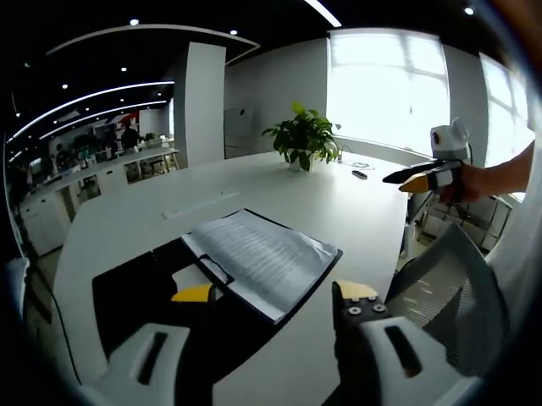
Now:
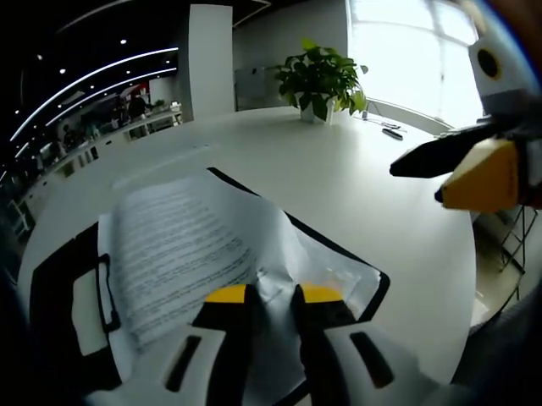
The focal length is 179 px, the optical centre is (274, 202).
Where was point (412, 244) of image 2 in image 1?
[356, 240]
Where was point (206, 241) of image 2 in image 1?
[266, 242]
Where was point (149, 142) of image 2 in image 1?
[172, 182]
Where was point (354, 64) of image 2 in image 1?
[330, 123]
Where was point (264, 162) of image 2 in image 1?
[276, 205]
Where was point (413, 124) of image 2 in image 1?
[383, 158]
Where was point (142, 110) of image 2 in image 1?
[135, 142]
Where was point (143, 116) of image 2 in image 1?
[136, 148]
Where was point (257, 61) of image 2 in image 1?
[245, 102]
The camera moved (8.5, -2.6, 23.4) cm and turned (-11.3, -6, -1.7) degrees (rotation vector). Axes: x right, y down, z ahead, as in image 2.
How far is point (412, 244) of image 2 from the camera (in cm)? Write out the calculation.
Match in image 1: (356, 240)
Lens distortion: too large to triangulate
Depth: about 15.5 cm
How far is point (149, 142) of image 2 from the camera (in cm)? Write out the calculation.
Match in image 1: (172, 182)
Lens distortion: too large to triangulate
Depth: about 55.6 cm
